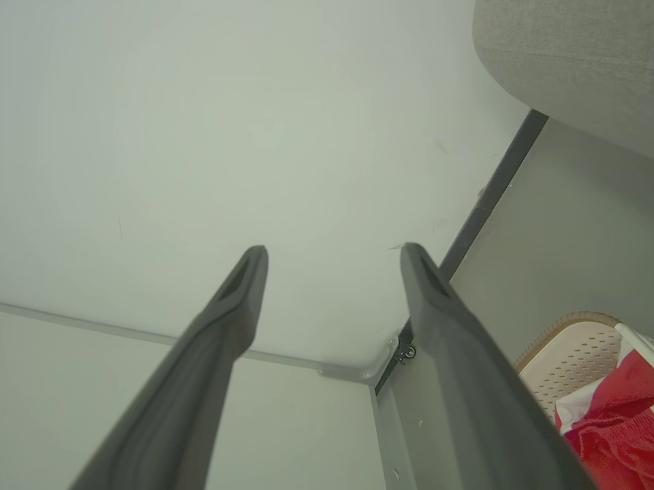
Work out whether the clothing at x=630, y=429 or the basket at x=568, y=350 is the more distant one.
The basket
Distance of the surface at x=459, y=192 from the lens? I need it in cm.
80.6cm
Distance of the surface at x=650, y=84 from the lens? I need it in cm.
19.7cm
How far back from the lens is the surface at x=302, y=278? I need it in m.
0.919m
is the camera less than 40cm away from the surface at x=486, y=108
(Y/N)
N
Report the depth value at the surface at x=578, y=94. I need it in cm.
27.5cm
